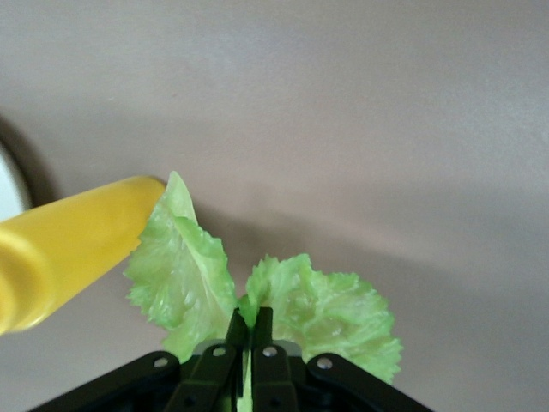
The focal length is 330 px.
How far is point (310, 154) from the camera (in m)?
0.237
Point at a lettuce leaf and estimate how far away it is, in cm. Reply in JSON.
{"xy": [332, 312], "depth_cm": 15.7}
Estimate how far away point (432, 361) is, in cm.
26.5
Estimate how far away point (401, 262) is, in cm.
24.8
